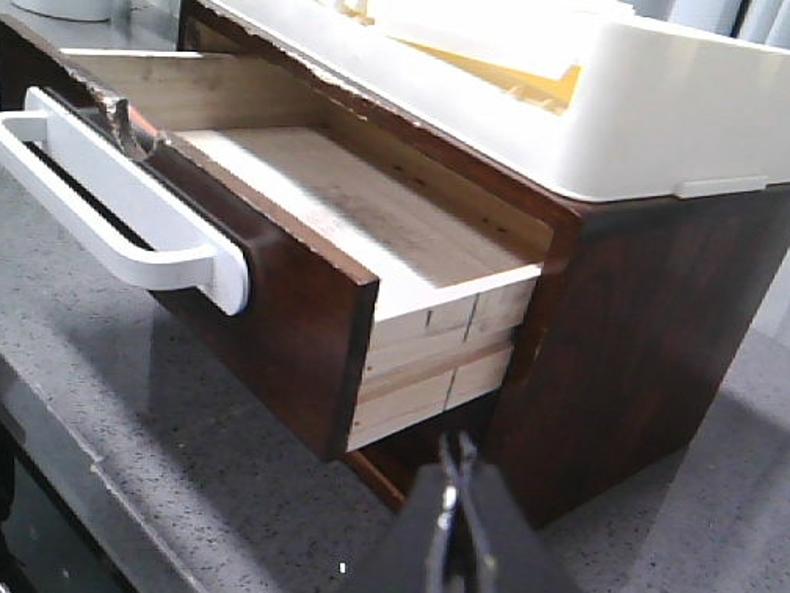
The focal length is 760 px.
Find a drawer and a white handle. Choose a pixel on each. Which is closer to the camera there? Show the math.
Drawer: at (355, 278), depth ≈ 26.2 cm
White handle: at (198, 256), depth ≈ 29.9 cm
Comparison: 26.2 < 29.9
Closer to the camera: drawer
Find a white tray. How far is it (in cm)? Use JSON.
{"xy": [679, 110], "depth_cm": 34.5}
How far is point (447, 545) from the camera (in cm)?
9.0
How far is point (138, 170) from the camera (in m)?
0.327
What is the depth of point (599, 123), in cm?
31.4
